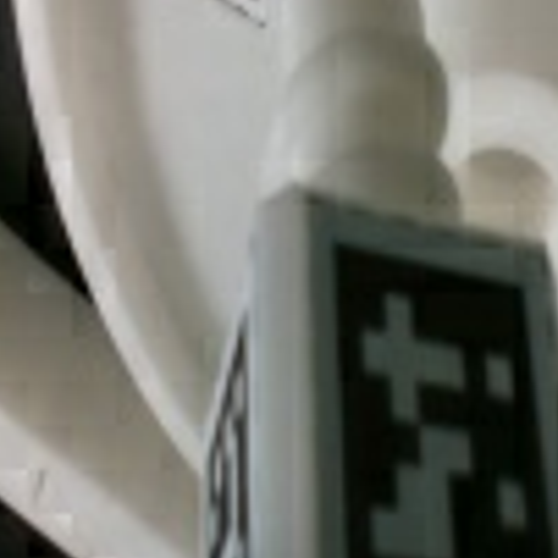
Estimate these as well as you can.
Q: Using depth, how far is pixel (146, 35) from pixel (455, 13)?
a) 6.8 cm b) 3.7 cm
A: a
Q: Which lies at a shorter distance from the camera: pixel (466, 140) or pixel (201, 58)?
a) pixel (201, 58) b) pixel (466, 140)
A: b
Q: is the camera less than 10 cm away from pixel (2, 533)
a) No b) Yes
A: a
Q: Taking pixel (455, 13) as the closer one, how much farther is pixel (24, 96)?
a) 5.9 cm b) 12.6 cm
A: a
